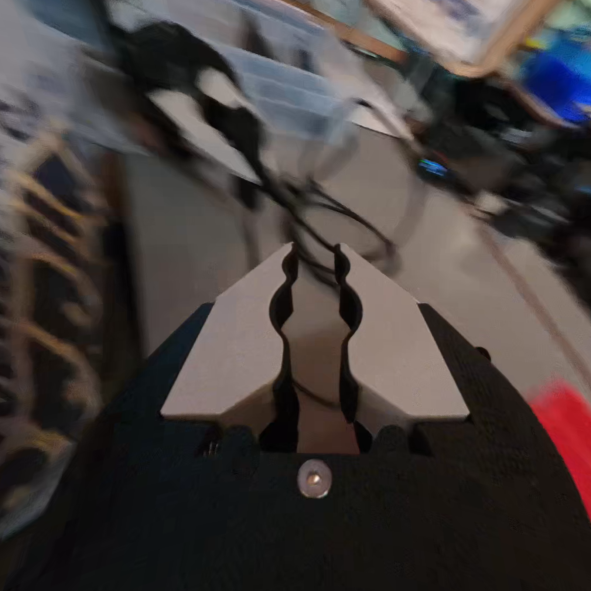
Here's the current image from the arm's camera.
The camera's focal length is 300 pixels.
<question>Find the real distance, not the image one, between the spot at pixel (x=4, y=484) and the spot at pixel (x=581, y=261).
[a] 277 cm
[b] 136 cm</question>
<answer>[a] 277 cm</answer>
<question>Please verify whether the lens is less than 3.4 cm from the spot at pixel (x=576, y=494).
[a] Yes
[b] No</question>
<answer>[b] No</answer>
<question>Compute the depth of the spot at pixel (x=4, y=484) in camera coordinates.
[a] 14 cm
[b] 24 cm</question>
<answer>[a] 14 cm</answer>
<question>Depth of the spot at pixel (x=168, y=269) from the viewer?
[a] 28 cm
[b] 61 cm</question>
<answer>[a] 28 cm</answer>
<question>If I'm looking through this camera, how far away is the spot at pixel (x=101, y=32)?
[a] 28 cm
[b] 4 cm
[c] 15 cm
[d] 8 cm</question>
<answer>[a] 28 cm</answer>
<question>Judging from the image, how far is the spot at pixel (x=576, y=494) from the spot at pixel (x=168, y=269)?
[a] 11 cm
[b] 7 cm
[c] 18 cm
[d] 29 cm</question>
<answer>[d] 29 cm</answer>
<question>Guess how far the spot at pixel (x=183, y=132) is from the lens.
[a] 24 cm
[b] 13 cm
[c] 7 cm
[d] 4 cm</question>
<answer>[a] 24 cm</answer>
